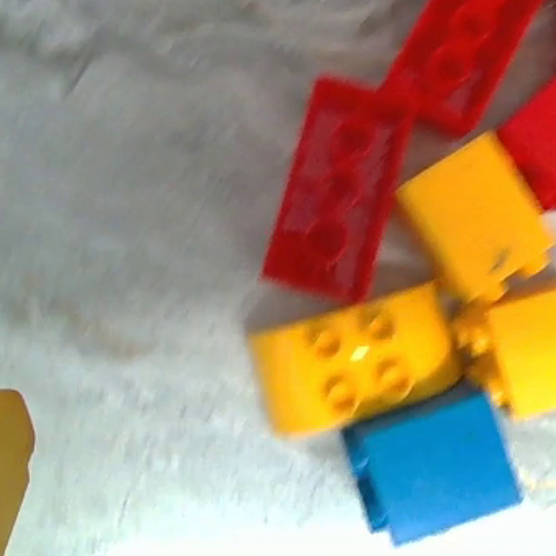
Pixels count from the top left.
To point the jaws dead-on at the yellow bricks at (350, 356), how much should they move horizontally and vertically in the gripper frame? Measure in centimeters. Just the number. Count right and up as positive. 0.1, -5.5
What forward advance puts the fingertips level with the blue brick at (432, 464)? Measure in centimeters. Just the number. 5.6
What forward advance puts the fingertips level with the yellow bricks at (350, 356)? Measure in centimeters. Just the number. 7.9
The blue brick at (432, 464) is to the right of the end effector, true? Yes.
